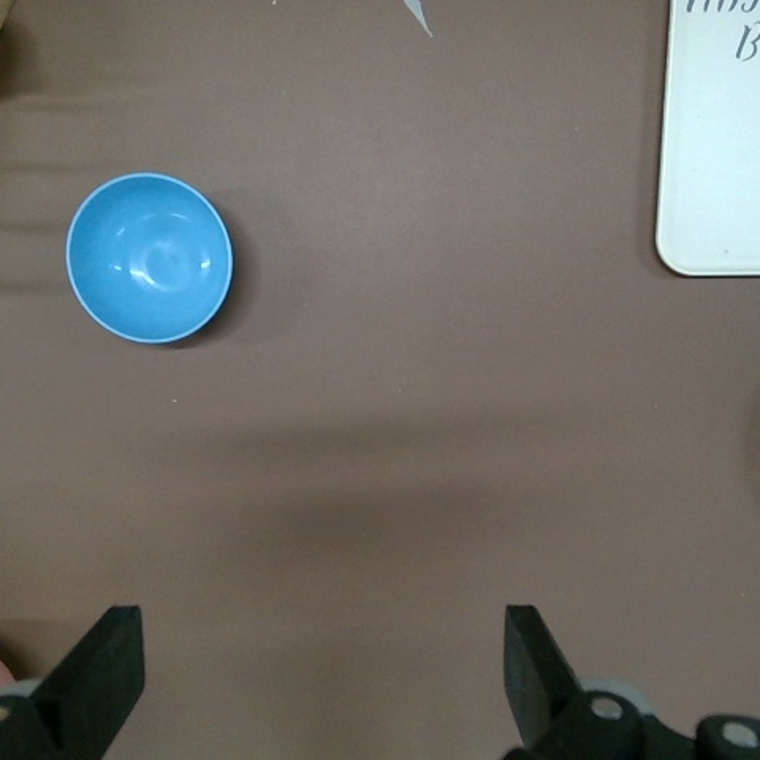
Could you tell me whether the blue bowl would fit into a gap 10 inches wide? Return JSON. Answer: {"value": true}
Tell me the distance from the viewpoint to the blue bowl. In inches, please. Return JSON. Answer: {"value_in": 20.7}
